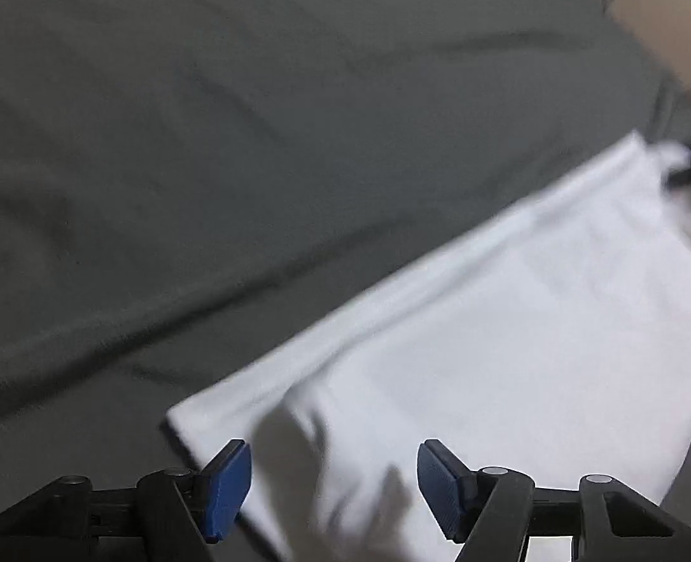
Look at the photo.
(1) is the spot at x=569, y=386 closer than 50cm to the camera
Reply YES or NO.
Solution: YES
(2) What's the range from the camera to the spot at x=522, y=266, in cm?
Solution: ~26.0cm
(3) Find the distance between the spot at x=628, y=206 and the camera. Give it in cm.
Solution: ~33.3cm
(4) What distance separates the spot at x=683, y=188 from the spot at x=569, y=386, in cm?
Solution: ~28.2cm
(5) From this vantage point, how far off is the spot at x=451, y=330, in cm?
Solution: ~22.4cm
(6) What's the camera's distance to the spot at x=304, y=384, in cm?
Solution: ~18.9cm
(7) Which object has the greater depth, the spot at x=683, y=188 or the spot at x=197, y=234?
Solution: the spot at x=683, y=188
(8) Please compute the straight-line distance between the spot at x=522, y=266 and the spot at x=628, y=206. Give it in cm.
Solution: ~15.8cm
